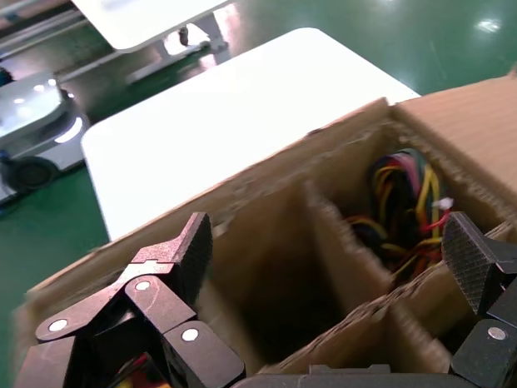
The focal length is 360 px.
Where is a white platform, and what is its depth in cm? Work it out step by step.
Pixel: (161, 156)
Edge pixels: (94, 187), (362, 59)
Span in the image = √((362 - 94)² + (187 - 59)²) = 297 px
True span ≈ 59.7 cm
Depth = focal length · true span / span in the image = 360 · 59.7 / 297 = 72.4 cm
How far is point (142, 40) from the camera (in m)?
0.97
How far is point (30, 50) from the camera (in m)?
2.48
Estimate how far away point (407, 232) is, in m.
0.26
